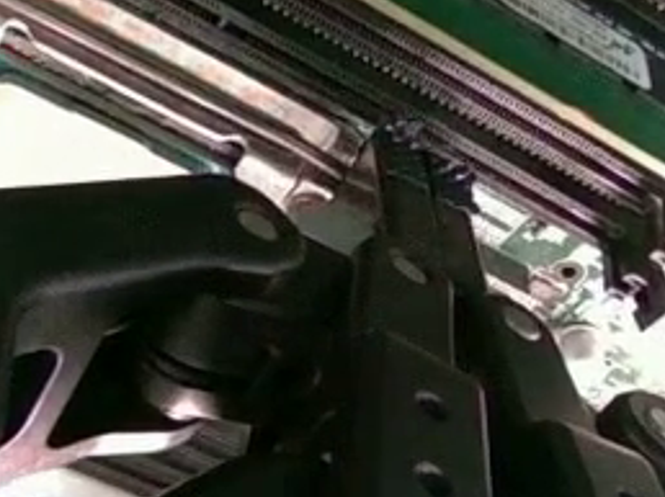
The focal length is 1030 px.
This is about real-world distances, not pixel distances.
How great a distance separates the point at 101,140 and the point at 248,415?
0.064 meters

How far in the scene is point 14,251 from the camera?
0.294 feet

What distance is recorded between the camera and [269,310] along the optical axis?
109mm

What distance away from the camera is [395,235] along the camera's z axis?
0.128 meters

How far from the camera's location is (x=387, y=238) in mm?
125

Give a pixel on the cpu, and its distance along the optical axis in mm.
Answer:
[55,127], 157 mm

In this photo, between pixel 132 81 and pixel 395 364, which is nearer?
pixel 395 364

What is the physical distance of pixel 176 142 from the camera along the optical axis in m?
0.160

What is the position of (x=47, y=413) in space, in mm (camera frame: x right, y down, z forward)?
(-27, 16, 97)

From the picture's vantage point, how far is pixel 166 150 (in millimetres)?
160

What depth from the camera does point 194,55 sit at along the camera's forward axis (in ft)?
0.499

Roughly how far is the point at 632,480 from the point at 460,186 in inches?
2.56

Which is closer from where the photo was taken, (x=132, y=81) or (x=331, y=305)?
(x=331, y=305)

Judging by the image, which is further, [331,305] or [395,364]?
[331,305]

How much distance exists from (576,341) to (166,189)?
9.7 cm

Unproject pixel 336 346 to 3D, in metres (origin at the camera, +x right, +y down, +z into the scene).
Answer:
(0.000, 0.010, 0.104)

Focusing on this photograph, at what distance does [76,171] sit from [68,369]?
7.3 centimetres

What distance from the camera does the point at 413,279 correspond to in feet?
0.390
